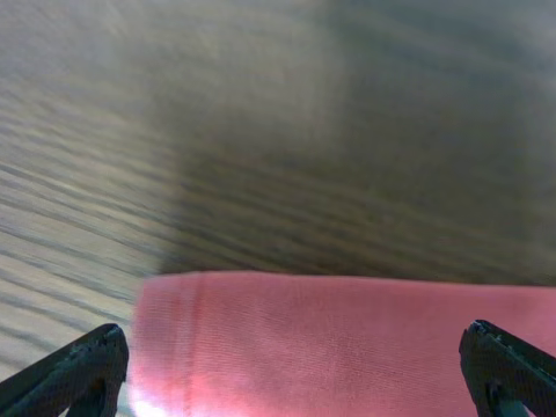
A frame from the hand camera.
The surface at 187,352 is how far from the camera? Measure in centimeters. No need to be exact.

Close to 13 centimeters.

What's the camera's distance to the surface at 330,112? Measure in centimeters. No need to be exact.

About 13 centimeters from the camera.

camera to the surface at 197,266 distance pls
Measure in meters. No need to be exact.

Estimated at 0.13 meters.

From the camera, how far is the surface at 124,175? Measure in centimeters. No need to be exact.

Close to 14 centimeters.

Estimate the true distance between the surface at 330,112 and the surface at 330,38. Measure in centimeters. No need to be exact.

Around 3 centimeters, point to point.

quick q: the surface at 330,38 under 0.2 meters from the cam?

yep

